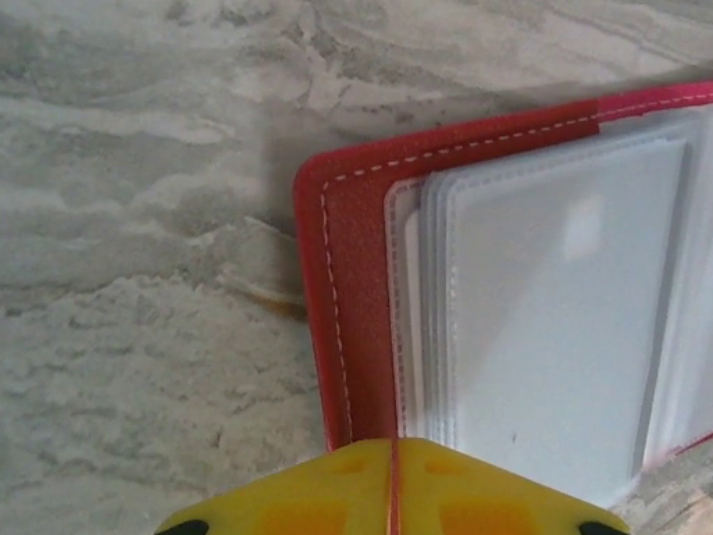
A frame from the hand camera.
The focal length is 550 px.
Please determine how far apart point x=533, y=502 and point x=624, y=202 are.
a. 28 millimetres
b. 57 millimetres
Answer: b.
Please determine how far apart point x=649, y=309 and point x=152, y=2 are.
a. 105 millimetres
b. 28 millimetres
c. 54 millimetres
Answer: a.
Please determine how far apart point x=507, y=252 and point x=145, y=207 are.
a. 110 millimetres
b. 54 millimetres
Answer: b.
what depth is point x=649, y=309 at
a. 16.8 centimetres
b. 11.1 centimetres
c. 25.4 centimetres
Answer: b.
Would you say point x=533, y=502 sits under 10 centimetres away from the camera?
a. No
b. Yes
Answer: b.
